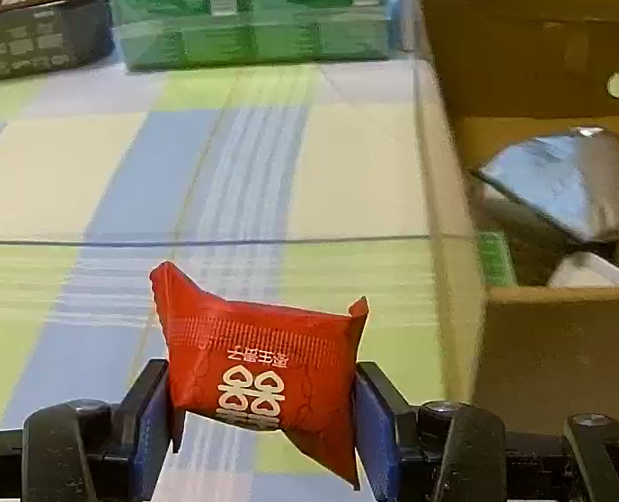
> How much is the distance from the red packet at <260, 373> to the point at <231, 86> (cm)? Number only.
50.1
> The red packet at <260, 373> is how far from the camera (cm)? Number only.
12.5
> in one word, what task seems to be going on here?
packing
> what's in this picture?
a gripper is holding a small red packet over a checked tablecloth, with an open cardboard box on the right and a green container at the back.
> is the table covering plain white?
no, it's checked
